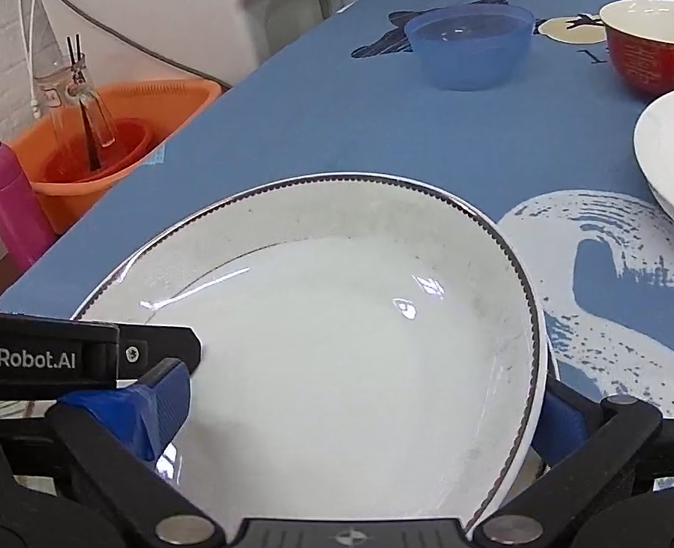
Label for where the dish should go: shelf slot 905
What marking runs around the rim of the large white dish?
A thin, dark patterned band
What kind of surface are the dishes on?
They are on a table with a blue covering that has printed designs.
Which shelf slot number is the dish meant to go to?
The dish should go to shelf slot 905.
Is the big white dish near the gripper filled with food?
No, it's empty.
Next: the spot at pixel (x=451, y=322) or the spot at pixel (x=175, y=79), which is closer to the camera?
I'd say the spot at pixel (x=451, y=322).
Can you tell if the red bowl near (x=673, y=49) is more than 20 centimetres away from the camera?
yes
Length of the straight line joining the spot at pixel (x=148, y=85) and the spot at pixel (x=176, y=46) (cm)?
About 8.4 centimetres apart.
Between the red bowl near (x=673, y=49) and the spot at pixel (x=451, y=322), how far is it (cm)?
Somewhere around 25.4 centimetres.
